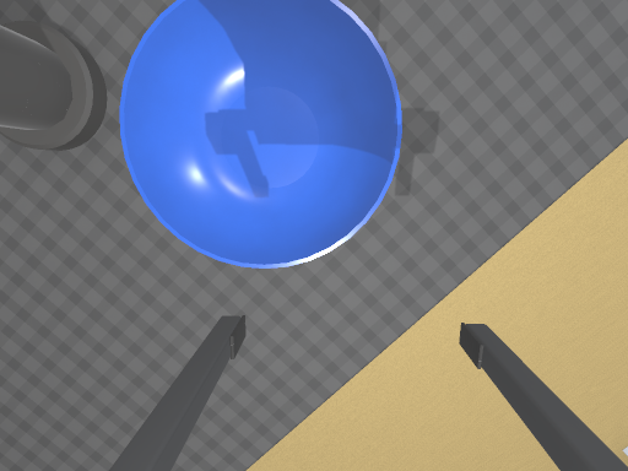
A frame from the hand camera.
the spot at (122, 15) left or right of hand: Left.
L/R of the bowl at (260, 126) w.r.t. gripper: Left.
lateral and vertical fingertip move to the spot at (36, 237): Left 0.260 metres, up 0.005 metres.
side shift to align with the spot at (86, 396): Left 0.235 metres.
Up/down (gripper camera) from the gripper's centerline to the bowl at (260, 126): Up.
